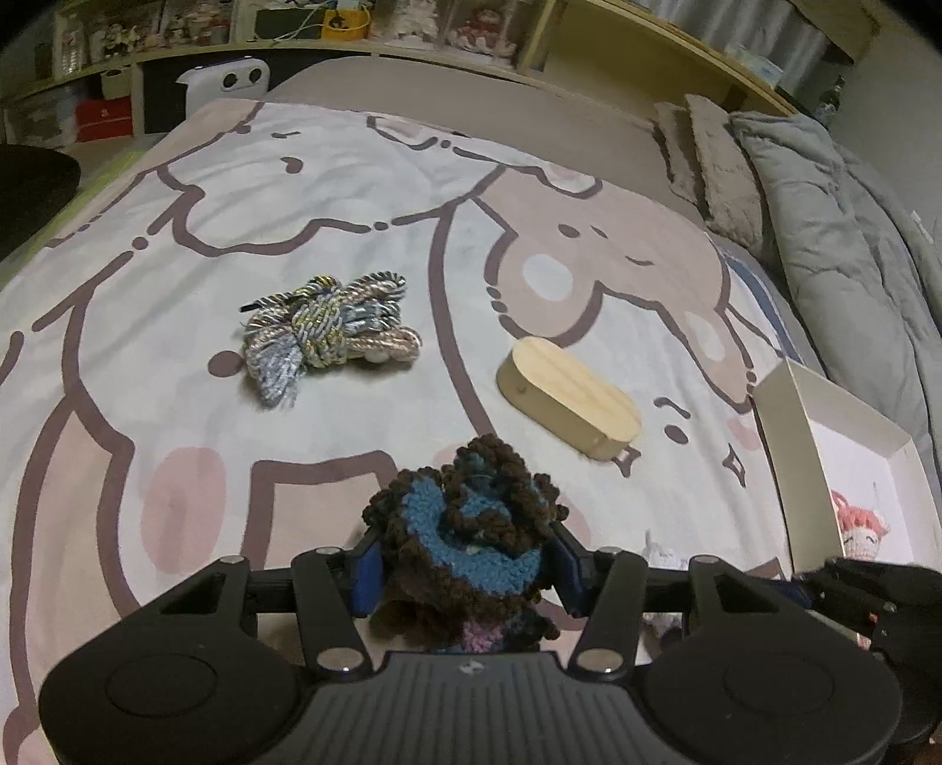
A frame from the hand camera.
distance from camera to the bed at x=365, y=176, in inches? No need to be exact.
14 in
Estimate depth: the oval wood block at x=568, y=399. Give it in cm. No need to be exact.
24 cm
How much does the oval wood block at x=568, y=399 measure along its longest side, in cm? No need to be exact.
9 cm
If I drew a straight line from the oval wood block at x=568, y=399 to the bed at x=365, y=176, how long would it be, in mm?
290 mm
